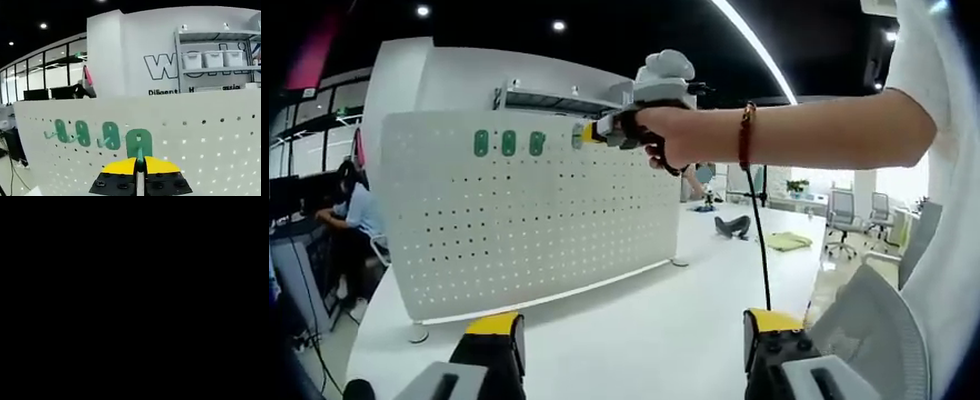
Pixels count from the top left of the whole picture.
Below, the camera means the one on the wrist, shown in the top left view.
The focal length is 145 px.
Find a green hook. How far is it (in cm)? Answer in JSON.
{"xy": [138, 143], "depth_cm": 12.8}
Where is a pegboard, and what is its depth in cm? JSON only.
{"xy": [227, 140], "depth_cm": 16.4}
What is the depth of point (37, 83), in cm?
392.0
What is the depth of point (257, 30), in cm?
184.0
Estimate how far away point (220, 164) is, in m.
0.168
